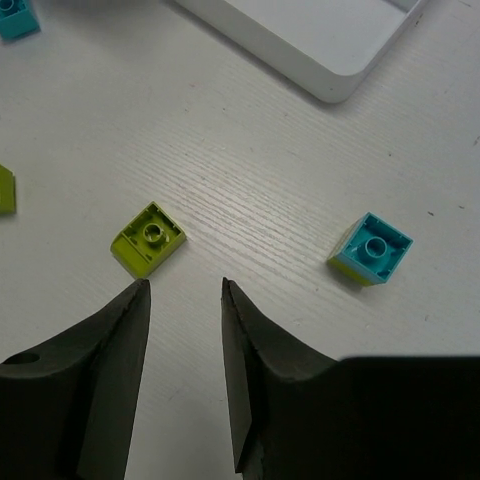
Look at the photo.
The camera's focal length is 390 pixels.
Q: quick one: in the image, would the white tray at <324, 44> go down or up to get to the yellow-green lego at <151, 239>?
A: Down.
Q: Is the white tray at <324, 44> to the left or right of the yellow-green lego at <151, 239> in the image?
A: Right.
